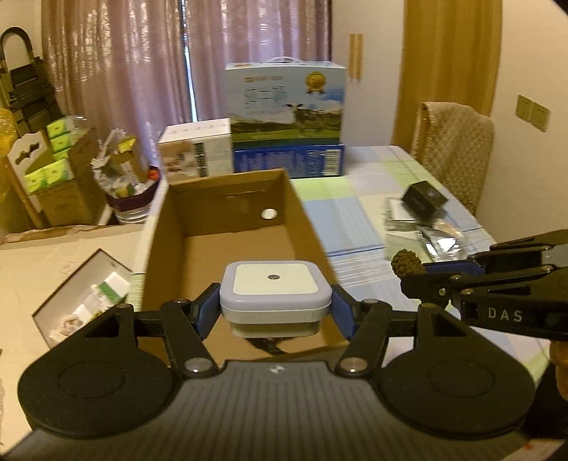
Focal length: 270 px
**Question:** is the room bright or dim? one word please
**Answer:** bright

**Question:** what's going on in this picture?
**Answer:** a black gripper is holding a rounded white object above an open cardboard box, with a cluttered table and curtains behind it.

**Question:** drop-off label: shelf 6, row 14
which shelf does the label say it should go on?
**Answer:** it should go on shelf 6.

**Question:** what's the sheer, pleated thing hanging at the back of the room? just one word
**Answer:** curtain

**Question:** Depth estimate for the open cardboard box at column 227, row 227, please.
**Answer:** About 51.3 centimeters.

